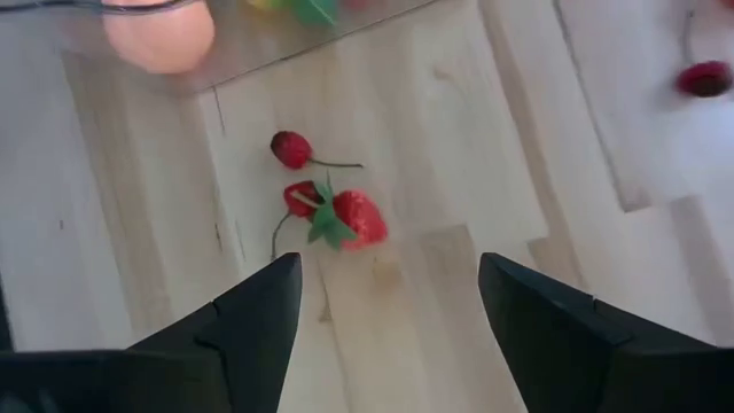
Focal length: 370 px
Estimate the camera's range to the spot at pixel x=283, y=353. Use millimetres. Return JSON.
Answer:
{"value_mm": 86}
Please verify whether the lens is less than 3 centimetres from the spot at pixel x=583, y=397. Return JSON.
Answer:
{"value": false}
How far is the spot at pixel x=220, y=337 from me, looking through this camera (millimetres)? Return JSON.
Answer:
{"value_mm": 60}
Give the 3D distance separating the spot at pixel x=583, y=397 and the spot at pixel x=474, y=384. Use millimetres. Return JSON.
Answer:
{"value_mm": 158}
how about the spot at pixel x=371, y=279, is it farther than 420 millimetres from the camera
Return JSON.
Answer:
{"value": false}
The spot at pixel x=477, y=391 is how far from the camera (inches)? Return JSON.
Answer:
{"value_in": 8.2}
